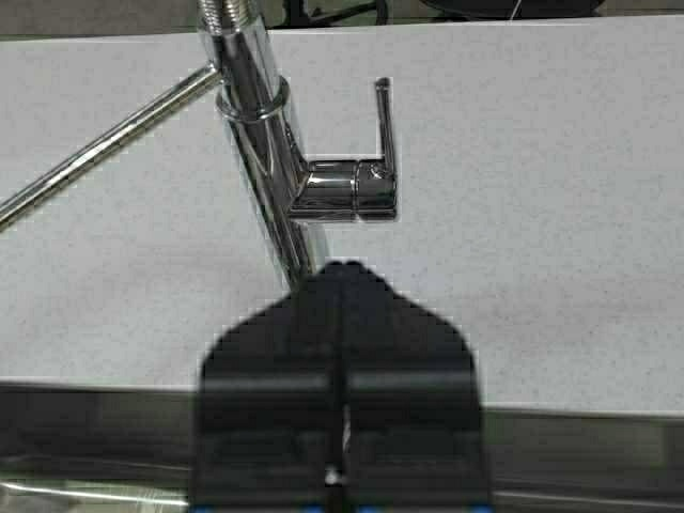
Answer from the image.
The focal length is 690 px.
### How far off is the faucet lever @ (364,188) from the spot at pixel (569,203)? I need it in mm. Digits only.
288

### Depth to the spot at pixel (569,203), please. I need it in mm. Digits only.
626

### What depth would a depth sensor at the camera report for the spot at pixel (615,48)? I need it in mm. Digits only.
751

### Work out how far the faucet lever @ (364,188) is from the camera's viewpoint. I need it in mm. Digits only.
404

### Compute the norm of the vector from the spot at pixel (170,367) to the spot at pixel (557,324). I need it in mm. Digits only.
318

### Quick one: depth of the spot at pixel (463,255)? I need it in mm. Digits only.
601

